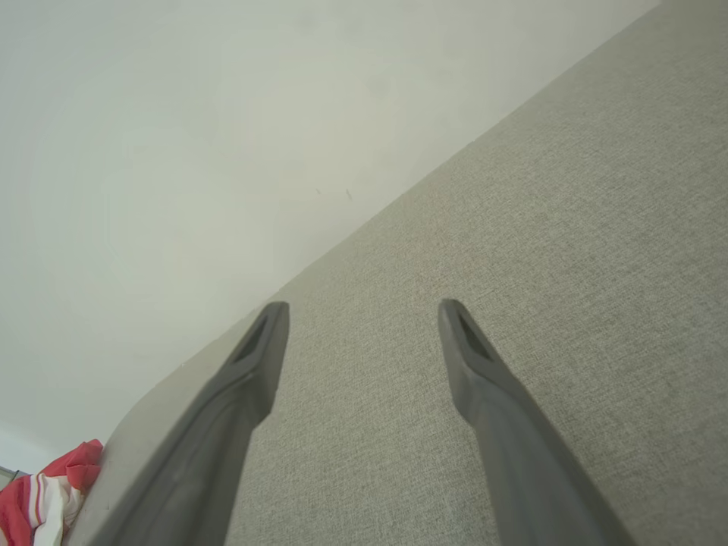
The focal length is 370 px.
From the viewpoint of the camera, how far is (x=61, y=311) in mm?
747

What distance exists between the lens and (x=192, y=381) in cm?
47.3

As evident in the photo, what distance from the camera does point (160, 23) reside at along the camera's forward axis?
0.506m

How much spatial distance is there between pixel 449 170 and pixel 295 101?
10.96 inches

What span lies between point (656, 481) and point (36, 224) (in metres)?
0.873

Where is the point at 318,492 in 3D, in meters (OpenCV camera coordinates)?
(-0.027, 0.131, 0.212)

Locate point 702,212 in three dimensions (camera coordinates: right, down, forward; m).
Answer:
(0.161, -0.029, 0.169)

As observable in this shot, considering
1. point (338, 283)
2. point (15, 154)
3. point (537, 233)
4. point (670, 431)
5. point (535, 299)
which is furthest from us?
point (15, 154)

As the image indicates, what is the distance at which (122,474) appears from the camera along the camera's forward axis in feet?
1.400

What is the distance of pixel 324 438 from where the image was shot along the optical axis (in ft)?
0.776

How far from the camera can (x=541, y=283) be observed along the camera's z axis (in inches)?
8.02

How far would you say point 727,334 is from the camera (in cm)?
13.2

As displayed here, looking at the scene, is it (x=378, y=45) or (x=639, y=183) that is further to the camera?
(x=378, y=45)

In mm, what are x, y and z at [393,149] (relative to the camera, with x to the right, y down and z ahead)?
(47, -191, 587)

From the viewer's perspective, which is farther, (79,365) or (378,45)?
(79,365)

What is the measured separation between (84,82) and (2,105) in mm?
141

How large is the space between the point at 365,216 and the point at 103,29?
43.4 centimetres

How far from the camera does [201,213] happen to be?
0.642 metres

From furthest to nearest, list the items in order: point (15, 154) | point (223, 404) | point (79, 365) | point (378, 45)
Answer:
point (79, 365) → point (15, 154) → point (378, 45) → point (223, 404)

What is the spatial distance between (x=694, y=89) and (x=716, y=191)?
104mm

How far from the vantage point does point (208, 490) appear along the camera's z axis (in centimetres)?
6.2

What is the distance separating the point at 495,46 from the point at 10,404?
1267 millimetres

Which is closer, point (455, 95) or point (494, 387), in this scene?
point (494, 387)
